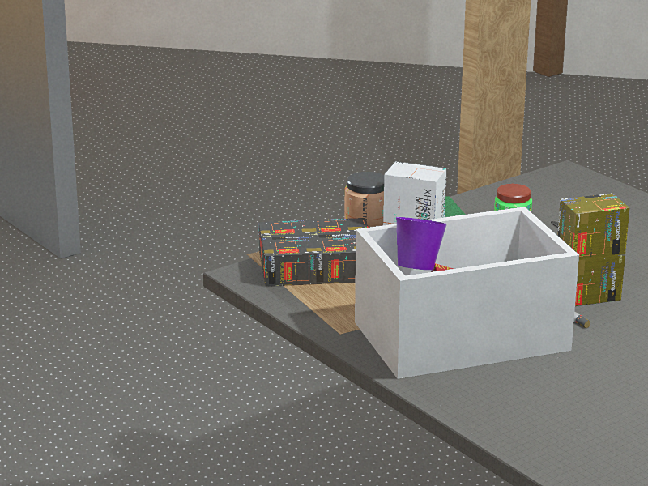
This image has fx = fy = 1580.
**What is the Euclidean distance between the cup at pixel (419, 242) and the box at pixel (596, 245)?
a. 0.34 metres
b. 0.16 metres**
a

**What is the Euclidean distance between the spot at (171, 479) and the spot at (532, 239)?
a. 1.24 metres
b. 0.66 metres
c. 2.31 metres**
a

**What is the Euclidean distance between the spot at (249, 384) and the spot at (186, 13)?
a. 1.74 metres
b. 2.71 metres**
b

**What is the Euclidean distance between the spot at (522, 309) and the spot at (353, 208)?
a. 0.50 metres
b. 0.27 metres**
a

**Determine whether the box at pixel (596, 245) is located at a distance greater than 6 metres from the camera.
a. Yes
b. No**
b

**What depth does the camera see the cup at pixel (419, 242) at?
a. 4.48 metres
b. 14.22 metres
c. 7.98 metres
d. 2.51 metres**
d

